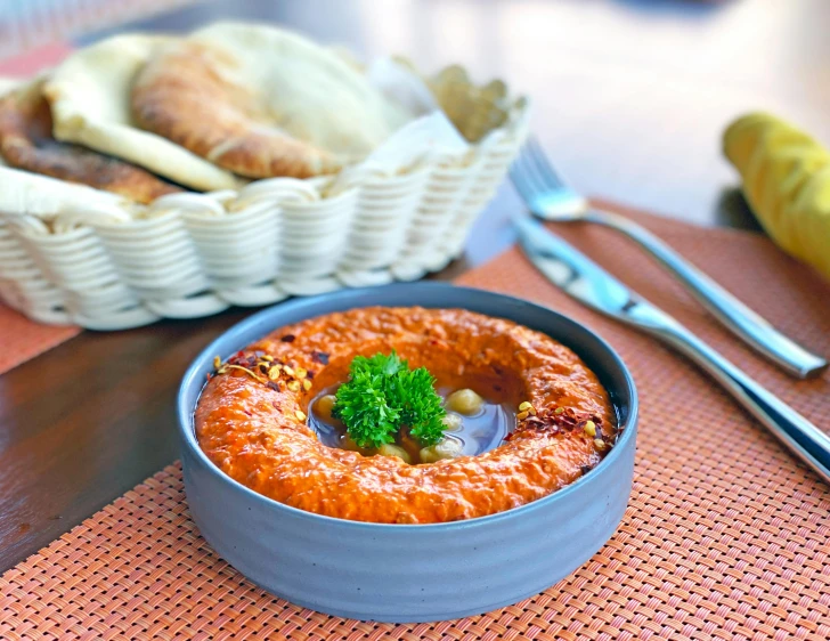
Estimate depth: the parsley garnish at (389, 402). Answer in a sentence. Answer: In camera coordinates, the parsley garnish at (389, 402) has a depth of 18.5 inches.
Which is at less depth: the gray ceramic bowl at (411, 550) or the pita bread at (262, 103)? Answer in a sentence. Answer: Comparing the gray ceramic bowl at (411, 550) and the pita bread at (262, 103), the smaller distance from the camera belongs to the gray ceramic bowl.
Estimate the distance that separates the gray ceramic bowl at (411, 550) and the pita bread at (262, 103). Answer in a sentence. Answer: Going straight from the gray ceramic bowl at (411, 550) to the pita bread at (262, 103) covers 11.6 inches.
